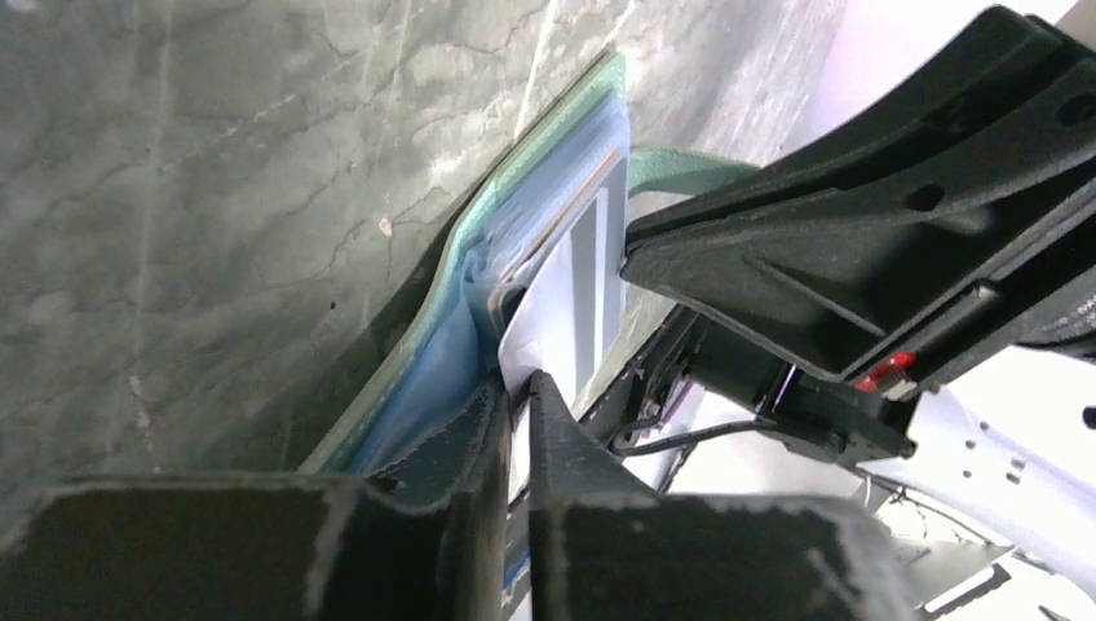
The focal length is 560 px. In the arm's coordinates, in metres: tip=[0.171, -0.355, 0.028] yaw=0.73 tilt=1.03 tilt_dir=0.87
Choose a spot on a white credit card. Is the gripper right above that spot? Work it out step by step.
White credit card: pixel (569, 311)
Spot straight below the gripper: (523, 379)
Offset right in the picture: about 0.018 m
Offset up in the picture: about 0.012 m
Picture right, in the arm's axes = (cos(yaw), sin(yaw)) = (cos(0.73), sin(0.73)) = (0.745, 0.667)
Picture up, in the arm's axes = (-sin(yaw), cos(yaw)) = (-0.667, 0.745)
Move = offset right * picture right + offset up * picture up = 0.018 * (0.745, 0.667) + 0.012 * (-0.667, 0.745) = (0.005, 0.021) m
Goal = tip + move = (0.171, -0.355) + (0.005, 0.021) = (0.176, -0.334) m
Length of the move = sqrt(0.005^2 + 0.021^2) = 0.022 m
Lined up (within 0.02 m)? 0.022 >= 0.02, so no
